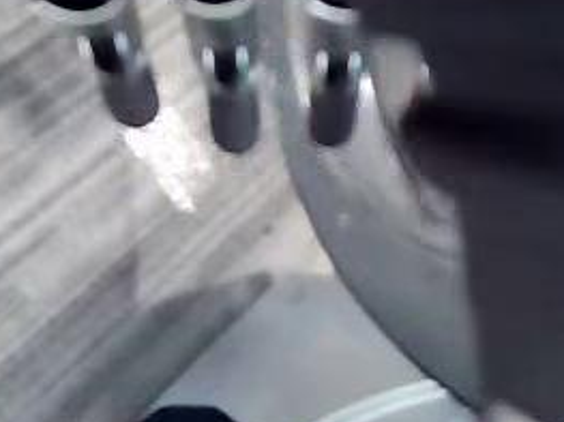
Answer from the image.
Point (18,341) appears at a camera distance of 553 millimetres.
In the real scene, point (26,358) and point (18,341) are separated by 18 millimetres, point to point.
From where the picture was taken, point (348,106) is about 158 millimetres away.
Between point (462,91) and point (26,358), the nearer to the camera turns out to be point (462,91).
